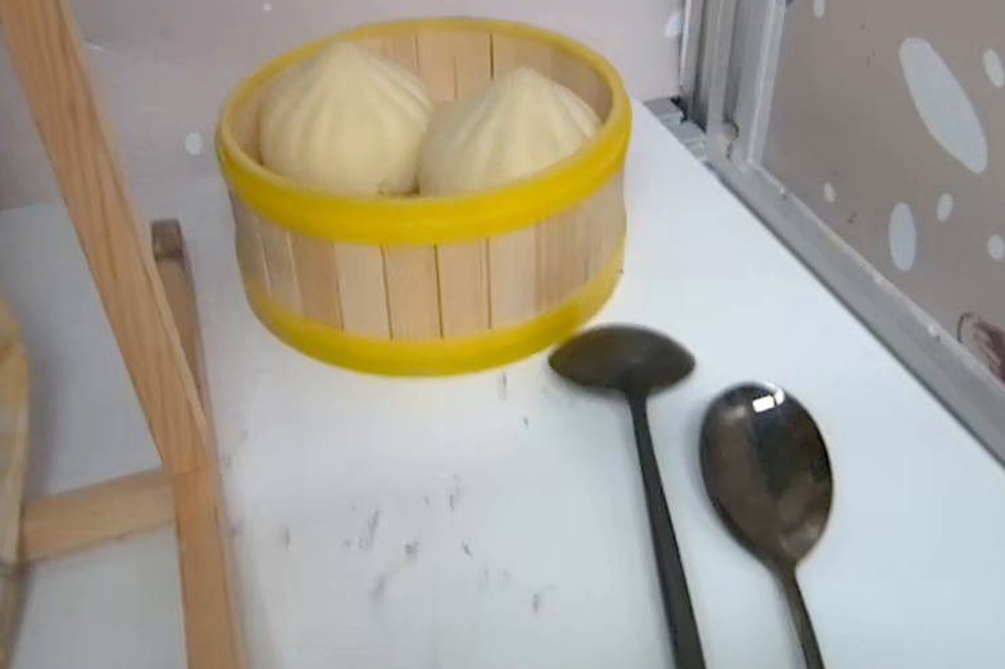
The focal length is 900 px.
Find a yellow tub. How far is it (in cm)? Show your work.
Location: (392, 282)
Endpoints: (233, 196), (621, 196)
Size in the image = 621 − 233 = 388 px
True size ≈ 13.9 cm
Depth = focal length × true size ÷ size in the image = 900 × 13.9 ÷ 388 = 32.2 cm
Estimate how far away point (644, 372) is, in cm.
30.6
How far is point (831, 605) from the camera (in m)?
0.245
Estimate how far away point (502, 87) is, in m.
0.342
